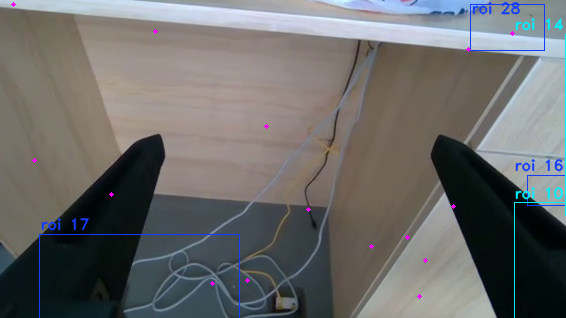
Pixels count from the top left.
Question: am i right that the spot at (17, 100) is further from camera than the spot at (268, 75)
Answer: No

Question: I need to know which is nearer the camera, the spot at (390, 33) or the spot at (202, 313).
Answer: spot at (390, 33)

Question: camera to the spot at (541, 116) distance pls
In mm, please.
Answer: 383

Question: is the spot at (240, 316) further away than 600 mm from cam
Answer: Yes

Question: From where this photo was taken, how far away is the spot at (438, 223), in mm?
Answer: 548

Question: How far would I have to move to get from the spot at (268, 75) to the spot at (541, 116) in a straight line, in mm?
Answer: 657

